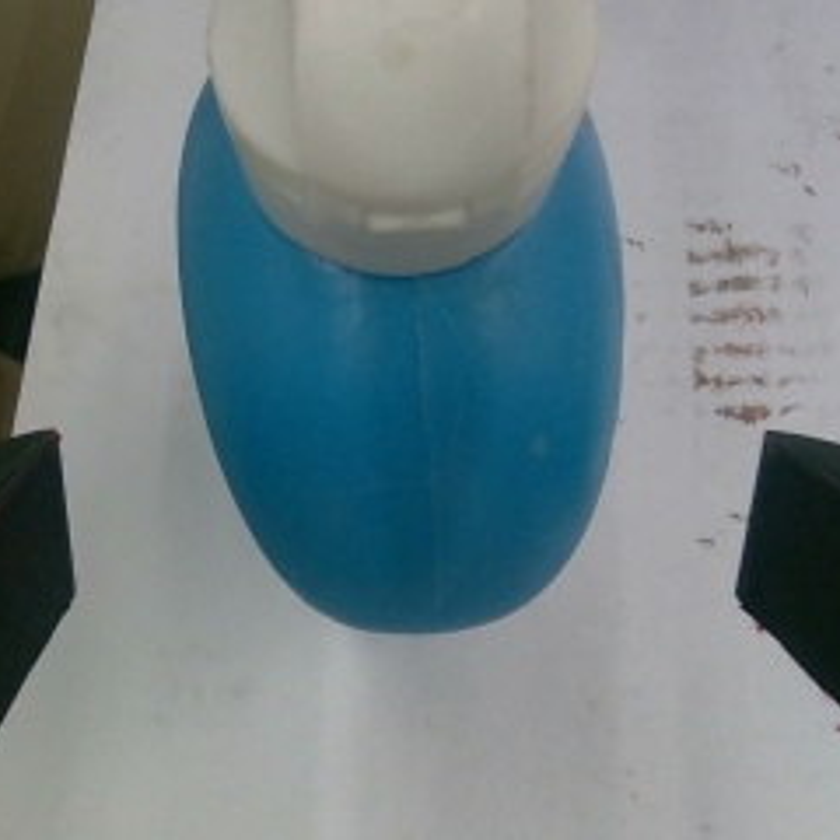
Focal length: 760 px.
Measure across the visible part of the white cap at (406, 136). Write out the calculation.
Real span ≈ 2.9 cm
Edge pixels: (232, 136), (572, 136)
Apparent span = 572 - 232 = 340 px
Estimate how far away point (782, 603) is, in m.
0.09
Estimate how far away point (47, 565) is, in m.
0.09
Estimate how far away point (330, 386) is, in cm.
7.8
